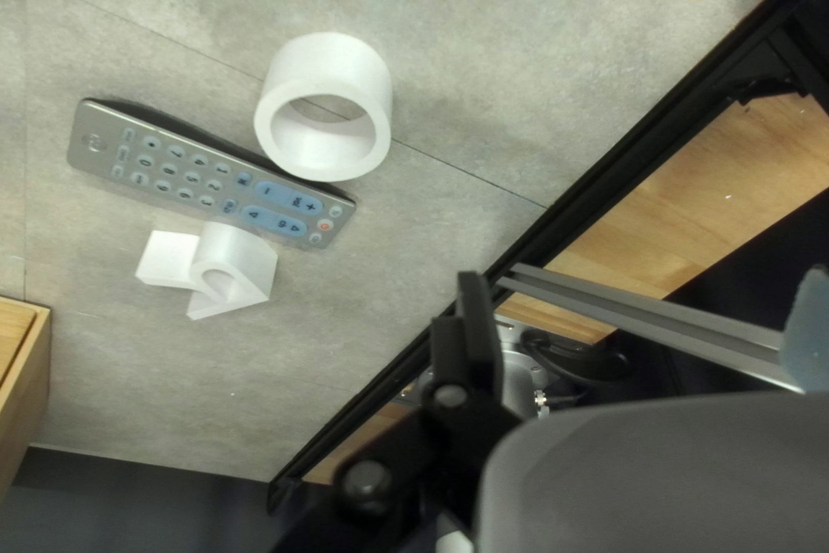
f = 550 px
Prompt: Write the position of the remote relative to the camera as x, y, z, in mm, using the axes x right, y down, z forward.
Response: [-158, -72, 289]

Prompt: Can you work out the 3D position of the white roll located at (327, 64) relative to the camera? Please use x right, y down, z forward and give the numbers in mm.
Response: [-51, -102, 254]

